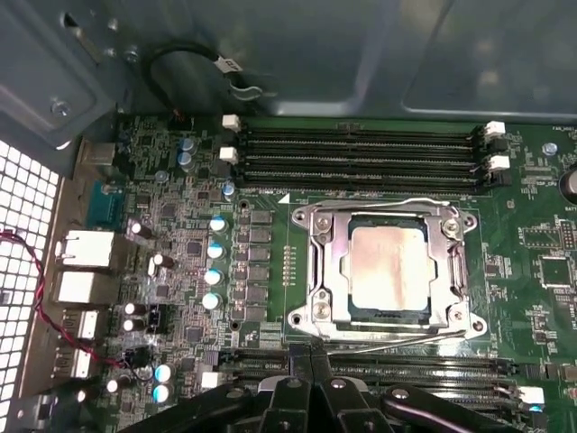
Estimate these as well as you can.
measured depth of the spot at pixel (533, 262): 193 millimetres
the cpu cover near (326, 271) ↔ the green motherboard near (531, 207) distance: 123 millimetres
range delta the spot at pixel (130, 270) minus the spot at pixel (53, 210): 28 millimetres
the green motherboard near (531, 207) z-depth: 200 millimetres
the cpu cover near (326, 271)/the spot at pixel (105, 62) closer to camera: the spot at pixel (105, 62)
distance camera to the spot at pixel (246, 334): 186 millimetres
